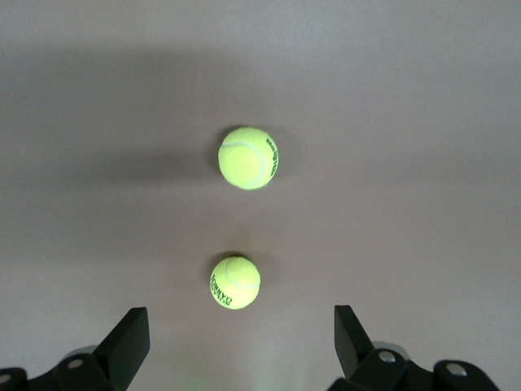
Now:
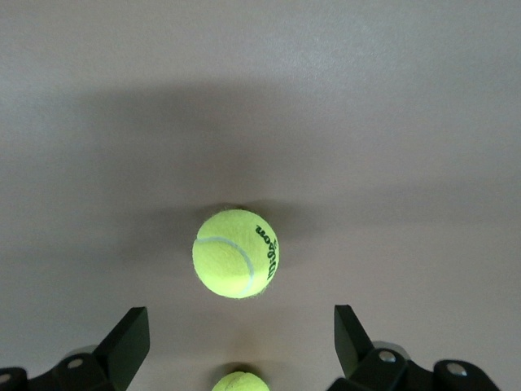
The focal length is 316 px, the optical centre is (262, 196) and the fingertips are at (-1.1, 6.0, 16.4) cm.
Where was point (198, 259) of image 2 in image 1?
[224, 157]
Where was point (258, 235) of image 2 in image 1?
[267, 144]
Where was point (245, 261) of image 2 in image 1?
[258, 159]
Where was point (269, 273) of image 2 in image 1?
[271, 171]
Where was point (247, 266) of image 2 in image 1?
[259, 163]
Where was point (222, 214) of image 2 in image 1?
[243, 128]
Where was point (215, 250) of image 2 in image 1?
[238, 150]
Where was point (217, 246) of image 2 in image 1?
[240, 147]
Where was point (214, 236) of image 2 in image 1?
[237, 141]
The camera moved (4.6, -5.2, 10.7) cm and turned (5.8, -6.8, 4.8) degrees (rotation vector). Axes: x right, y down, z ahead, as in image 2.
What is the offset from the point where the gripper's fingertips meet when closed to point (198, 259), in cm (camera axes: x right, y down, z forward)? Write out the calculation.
Match in image 1: (224, 157)
Lens distortion: small
Without the rotation = (224, 157) rotated by (-5.8, 6.8, -4.8) degrees = (260, 191)
Disparity in y = 191 - 259 = -68 px
Pixels from centre = 191 - 196 = -5 px
Depth = (focal length × move down - pixels from centre × move ahead) / disparity = (316 × (-5.2) - (-5) × 10.7) / (-68) = (-1643.2 - (-53.5)) / (-68) = -1589.7 / (-68) = 23.4 cm
Right of the camera = (x - centre x) × depth / focal length = (198 - 262) × 23.4 / 316 = -4.7 cm
Down from the camera = (y - centre y) × depth / focal length = (259 - 196) × 23.4 / 316 = 4.7 cm
From the fingertips = (right, down, depth) - fingertips = (-4.7, 4.7, 23.4) - (-1.1, 6.0, 16.4) = (-3.6, -1.3, 7.0) cm
Between the fingers? no
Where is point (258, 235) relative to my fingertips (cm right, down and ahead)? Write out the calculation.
Match in image 1: (267, 144)
Lens distortion: small
Without the rotation = (267, 144) rotated by (-5.8, 6.8, -4.8) degrees = (301, 174)
Disparity in y = 174 - 235 = -61 px
Pixels from centre = 174 - 196 = -22 px
Depth = (focal length × move down - pixels from centre × move ahead) / disparity = (316 × (-5.2) - (-22) × 10.7) / (-61) = (-1643.2 - (-235.4)) / (-61) = -1407.8 / (-61) = 23.1 cm
Right of the camera = (x - centre x) × depth / focal length = (258 - 262) × 23.1 / 316 = -0.3 cm
Down from the camera = (y - centre y) × depth / focal length = (235 - 196) × 23.1 / 316 = 2.9 cm
From the fingertips = (right, down, depth) - fingertips = (-0.3, 2.9, 23.1) - (-1.1, 6.0, 16.4) = (0.8, -3.1, 6.7) cm
Between the fingers? no
